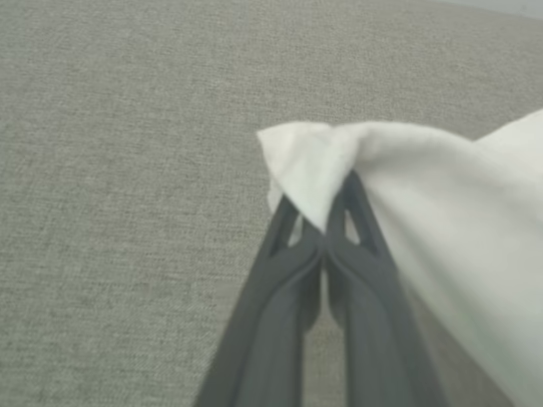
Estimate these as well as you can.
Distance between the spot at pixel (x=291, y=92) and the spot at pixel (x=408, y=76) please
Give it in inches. Approx. 3.1in
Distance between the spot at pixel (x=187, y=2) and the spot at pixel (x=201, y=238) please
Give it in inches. Approx. 8.4in
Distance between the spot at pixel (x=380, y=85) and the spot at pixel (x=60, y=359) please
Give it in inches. Approx. 8.3in
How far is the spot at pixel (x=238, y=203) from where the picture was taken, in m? Approx. 0.213m
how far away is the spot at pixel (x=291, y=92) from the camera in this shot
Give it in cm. Approx. 26.9cm
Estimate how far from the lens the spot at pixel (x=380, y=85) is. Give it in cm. Approx. 28.3cm
